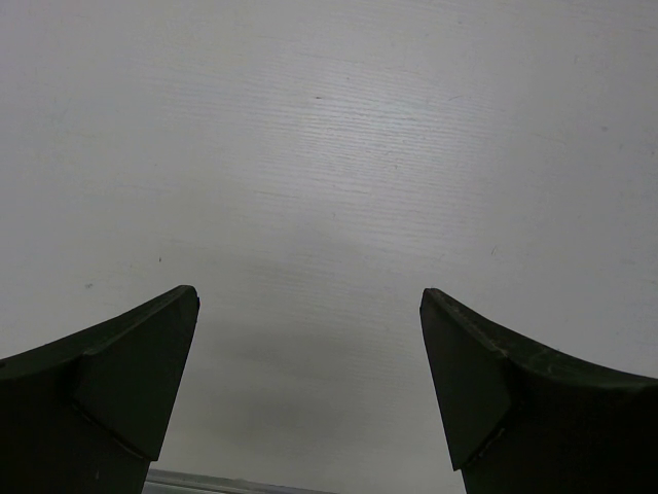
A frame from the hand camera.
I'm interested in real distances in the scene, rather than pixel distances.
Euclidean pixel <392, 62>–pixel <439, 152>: 7.4 cm
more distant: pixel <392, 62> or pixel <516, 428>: pixel <392, 62>
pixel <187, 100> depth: 28.9 cm
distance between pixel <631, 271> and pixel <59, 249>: 42.8 cm
